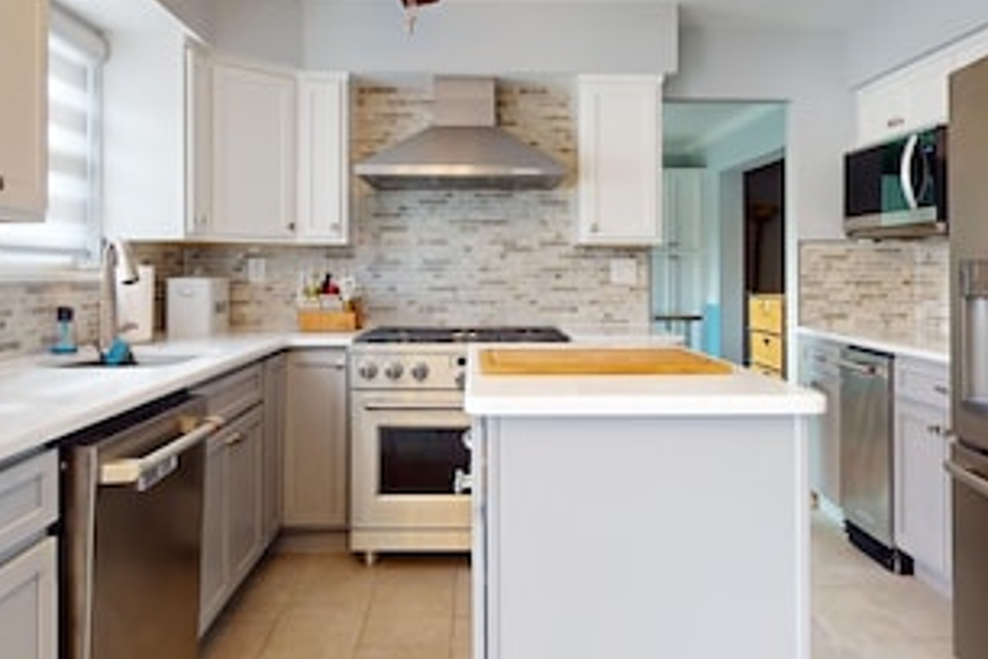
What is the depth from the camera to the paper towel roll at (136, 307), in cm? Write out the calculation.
Edge pixels: (141, 263), (141, 342)
Real size across the view ≈ 31.0 cm
Size in the image = 342 - 263 = 79 px
Focal length ≈ 800 px
Depth = focal length * real size / size in the image = 800 * 31.0 / 79 = 313.9 cm
